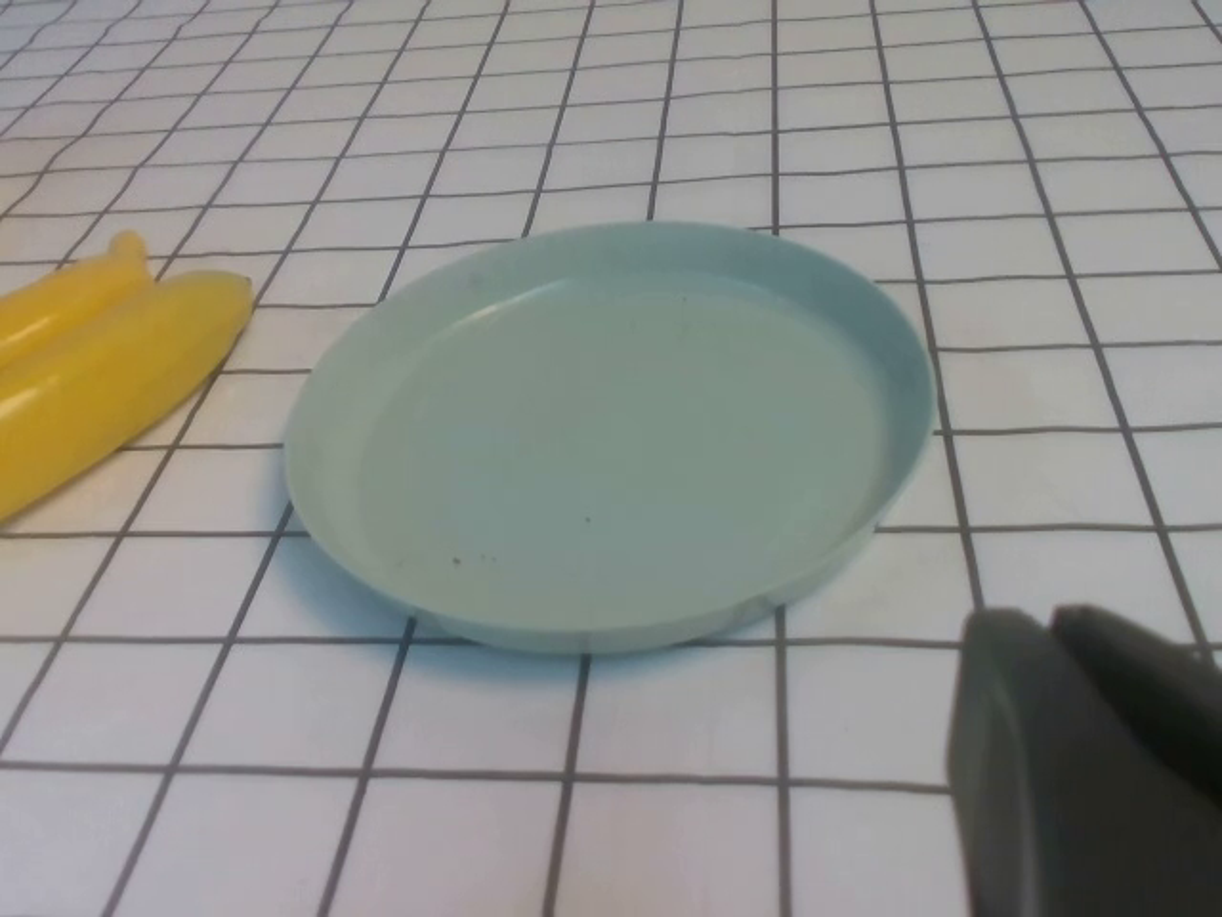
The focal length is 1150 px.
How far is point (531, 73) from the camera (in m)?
0.57
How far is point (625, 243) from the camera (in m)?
0.41
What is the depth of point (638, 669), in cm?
29.0
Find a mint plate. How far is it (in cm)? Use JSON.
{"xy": [611, 432], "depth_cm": 35.5}
